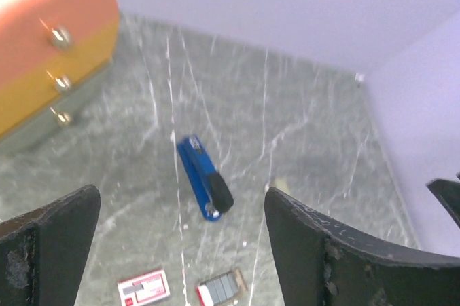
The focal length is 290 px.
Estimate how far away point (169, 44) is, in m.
0.632
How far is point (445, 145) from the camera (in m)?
0.704
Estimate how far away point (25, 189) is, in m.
0.412
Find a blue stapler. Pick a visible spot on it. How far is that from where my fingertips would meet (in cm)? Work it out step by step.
Where the fingertips would meet: at (180, 190), depth ≈ 14.9 cm
Blue stapler: at (214, 198), depth ≈ 46.8 cm
Ahead = object depth - fingertip depth = 46.8 - 14.9 = 31.9 cm
Right of the fingertips ≈ 4.0 cm
Down from the fingertips ≈ 4.9 cm
Total distance = √(ahead² + right² + down²) = √(31.9² + 4.0² + 4.9²) = 32.5 cm
